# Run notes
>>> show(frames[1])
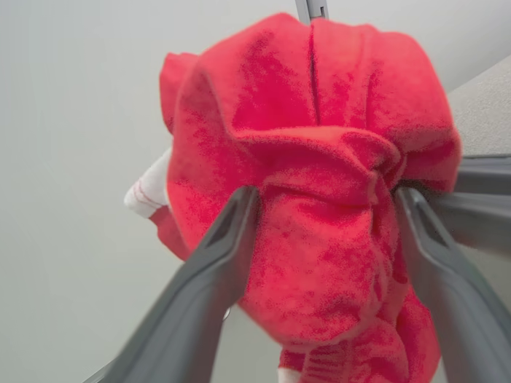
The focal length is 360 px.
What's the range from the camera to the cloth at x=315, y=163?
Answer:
0.097 meters
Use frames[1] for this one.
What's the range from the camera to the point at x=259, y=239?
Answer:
0.105 meters
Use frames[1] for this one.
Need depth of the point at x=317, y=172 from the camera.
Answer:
0.097 meters
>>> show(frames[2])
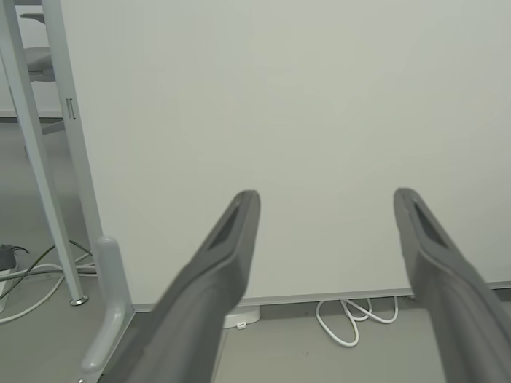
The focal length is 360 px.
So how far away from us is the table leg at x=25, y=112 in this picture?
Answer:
0.853 meters
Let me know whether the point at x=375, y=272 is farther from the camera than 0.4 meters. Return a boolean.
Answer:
True
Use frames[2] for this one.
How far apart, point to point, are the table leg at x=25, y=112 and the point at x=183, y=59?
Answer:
0.422 meters
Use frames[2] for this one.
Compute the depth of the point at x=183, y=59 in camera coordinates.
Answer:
0.638 meters
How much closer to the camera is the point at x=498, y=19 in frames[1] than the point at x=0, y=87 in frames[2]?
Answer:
2.095 meters
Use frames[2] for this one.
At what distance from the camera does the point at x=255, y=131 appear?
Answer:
0.674 meters
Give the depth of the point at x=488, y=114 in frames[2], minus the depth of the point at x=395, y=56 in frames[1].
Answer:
0.518 meters
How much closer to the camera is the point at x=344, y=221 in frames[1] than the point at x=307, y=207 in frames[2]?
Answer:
0.629 meters
